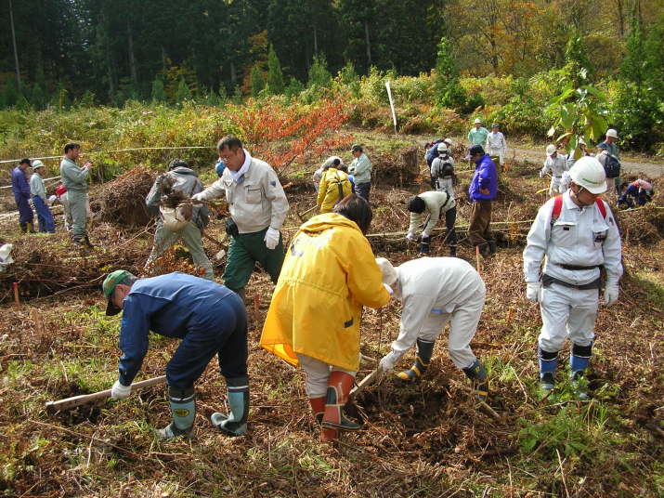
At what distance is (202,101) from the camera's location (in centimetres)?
2766

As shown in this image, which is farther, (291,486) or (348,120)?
(348,120)

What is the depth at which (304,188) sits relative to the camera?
1209 centimetres

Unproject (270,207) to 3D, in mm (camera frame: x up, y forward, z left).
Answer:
(384, 4797, 569)

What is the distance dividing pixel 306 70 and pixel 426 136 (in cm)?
2451

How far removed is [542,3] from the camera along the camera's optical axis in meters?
31.2

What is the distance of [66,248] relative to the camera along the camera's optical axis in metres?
6.98

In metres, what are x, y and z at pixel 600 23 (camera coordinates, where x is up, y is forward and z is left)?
(12.82, 29.39, -15.28)

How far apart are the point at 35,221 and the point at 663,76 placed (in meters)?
17.1

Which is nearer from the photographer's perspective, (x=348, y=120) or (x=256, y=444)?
(x=256, y=444)

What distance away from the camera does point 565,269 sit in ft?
12.1

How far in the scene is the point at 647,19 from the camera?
27.4 meters

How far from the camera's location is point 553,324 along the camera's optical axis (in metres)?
3.72

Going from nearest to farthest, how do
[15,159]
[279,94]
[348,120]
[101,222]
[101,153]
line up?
[101,222] → [101,153] → [15,159] → [348,120] → [279,94]

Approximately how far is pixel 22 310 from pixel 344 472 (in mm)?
4369

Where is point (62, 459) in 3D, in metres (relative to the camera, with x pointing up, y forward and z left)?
(-1.21, 2.98, 1.55)

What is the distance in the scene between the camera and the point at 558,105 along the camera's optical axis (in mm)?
5783

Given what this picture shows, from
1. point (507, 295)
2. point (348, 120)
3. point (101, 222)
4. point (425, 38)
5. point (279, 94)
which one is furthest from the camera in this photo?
point (425, 38)

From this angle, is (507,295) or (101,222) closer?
(507,295)

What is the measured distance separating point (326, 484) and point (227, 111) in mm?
16937

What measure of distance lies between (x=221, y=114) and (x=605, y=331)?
15.1m

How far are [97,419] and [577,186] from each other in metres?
3.63

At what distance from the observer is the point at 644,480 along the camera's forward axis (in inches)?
116
